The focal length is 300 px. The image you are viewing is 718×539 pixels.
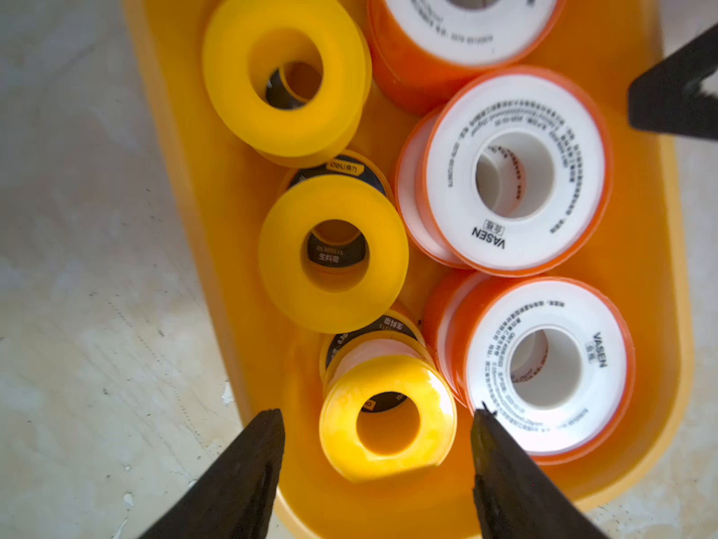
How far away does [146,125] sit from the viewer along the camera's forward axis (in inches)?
5.78

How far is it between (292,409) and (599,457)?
123 millimetres

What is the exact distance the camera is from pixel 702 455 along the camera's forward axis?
18.8 cm

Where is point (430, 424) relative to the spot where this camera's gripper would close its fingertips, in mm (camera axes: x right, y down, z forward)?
(25, 12, 27)

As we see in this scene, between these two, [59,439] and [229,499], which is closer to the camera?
[229,499]

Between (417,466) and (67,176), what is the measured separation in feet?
0.667

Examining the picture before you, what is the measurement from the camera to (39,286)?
0.154m

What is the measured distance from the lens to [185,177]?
89 mm

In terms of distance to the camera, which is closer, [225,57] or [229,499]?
[229,499]

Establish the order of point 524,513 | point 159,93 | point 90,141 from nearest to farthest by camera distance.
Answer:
point 524,513 < point 159,93 < point 90,141

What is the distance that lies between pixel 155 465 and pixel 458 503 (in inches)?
6.17

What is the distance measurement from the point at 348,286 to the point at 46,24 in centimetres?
17.9

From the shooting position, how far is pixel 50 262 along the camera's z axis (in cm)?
15.3

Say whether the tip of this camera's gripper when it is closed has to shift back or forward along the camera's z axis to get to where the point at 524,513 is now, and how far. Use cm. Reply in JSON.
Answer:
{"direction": "back", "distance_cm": 3.4}

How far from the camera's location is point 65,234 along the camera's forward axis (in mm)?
151

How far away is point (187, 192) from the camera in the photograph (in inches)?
3.53

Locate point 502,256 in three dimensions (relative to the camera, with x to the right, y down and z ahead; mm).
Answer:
(54, -5, 110)

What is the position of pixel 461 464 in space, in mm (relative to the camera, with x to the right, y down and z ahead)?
(46, 80, 134)

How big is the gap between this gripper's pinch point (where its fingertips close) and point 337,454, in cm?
3.8

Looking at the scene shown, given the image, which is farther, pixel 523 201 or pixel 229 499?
pixel 523 201

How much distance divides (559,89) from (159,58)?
0.427 ft

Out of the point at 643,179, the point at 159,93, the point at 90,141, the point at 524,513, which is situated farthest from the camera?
the point at 90,141

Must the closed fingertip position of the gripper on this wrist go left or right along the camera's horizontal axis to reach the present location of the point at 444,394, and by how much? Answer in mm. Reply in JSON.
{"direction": "right", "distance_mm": 31}

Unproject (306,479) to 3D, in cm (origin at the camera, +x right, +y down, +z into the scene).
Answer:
(-1.9, 7.2, 11.4)

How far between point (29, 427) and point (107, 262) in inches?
3.54

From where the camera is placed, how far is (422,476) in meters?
0.129

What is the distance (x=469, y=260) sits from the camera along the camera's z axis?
112 mm
